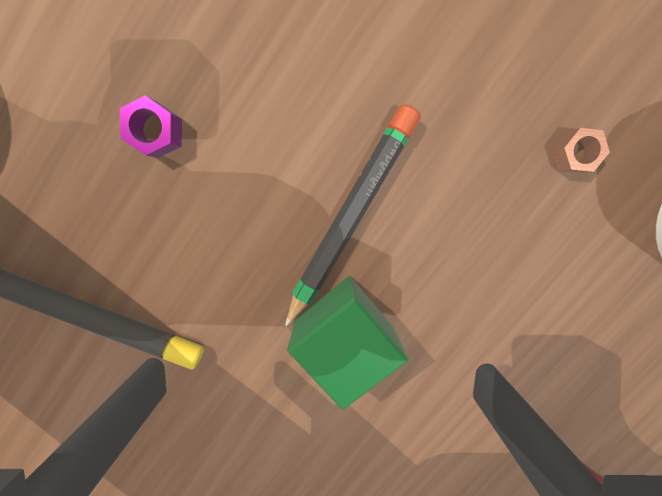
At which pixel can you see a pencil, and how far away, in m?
(354,208), 0.133 m

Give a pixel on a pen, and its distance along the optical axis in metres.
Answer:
(98, 320), 0.139 metres

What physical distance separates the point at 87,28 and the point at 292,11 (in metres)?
0.081

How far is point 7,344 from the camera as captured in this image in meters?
0.152

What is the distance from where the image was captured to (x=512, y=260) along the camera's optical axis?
0.479ft

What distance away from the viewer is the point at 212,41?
13.0 cm

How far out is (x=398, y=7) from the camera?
12.8 cm

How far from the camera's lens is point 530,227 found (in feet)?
0.471

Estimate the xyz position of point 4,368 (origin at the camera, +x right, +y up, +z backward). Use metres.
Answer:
(-0.154, -0.057, -0.154)

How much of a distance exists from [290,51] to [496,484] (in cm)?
22.7

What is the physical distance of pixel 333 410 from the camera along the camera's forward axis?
0.158m

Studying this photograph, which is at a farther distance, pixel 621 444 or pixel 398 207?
pixel 621 444

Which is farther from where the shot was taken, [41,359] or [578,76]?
[41,359]

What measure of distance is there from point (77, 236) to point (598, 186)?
0.748 feet

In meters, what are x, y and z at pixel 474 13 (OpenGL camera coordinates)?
(0.057, 0.093, -0.129)

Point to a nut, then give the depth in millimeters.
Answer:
(137, 121), 130 millimeters

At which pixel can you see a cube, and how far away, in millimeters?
[346,343], 118 millimeters

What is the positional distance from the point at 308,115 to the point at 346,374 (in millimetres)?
104

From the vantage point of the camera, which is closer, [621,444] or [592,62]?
[592,62]

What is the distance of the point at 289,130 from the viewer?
0.136 m

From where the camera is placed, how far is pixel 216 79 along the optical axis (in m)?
0.132
